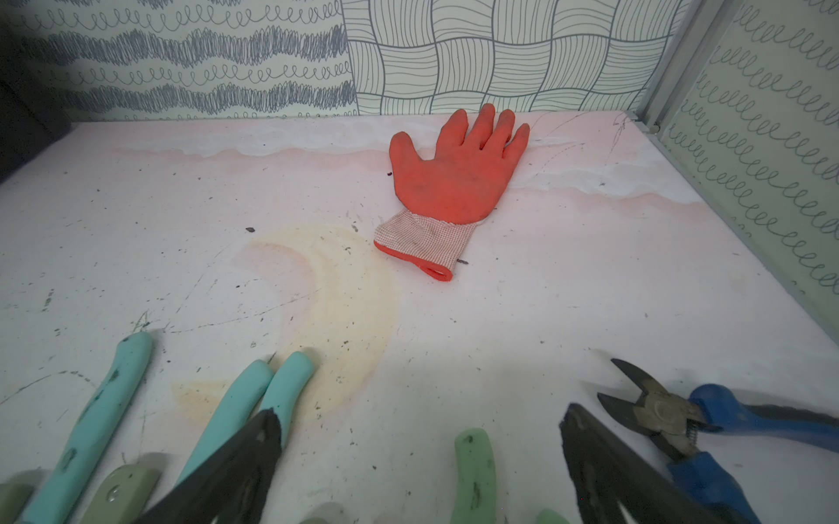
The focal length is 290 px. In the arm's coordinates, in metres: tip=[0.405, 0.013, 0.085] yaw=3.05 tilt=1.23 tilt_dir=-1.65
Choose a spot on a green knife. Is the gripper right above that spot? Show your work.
Green knife: pixel (474, 471)
Spot straight below the gripper: (418, 470)
Offset right in the picture ≈ 0.026 m
Offset up in the picture ≈ -0.003 m
Picture right, in the arm's axes = (cos(yaw), sin(yaw)) = (cos(3.05), sin(3.05)) = (-0.996, 0.091)
Picture up, in the arm's axes = (-sin(yaw), cos(yaw)) = (-0.091, -0.996)
Move = offset right · picture right + offset up · picture up = 0.026 · (-0.996, 0.091) + (-0.003) · (-0.091, -0.996) = (-0.026, 0.005) m
New position = tip + move = (0.405, 0.013) + (-0.026, 0.005) = (0.379, 0.018) m
Distance to move = √((-0.026)² + 0.005²) = 0.026 m
Lined up (within 0.02 m)? 0.026 ≥ 0.02, so no
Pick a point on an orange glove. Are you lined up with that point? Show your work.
Orange glove: pixel (459, 172)
Spot straight below the gripper: (418, 470)
Offset right in the picture ≈ 0.035 m
Offset up in the picture ≈ 0.205 m
Picture right, in the arm's axes = (cos(yaw), sin(yaw)) = (cos(3.05), sin(3.05)) = (-0.996, 0.091)
Picture up, in the arm's axes = (-sin(yaw), cos(yaw)) = (-0.091, -0.996)
Move = offset right · picture right + offset up · picture up = 0.035 · (-0.996, 0.091) + 0.205 · (-0.091, -0.996) = (-0.054, -0.201) m
New position = tip + move = (0.405, 0.013) + (-0.054, -0.201) = (0.351, -0.188) m
Distance to move = √((-0.054)² + (-0.201)²) = 0.208 m
Lined up (within 0.02 m)? 0.208 ≥ 0.02, so no
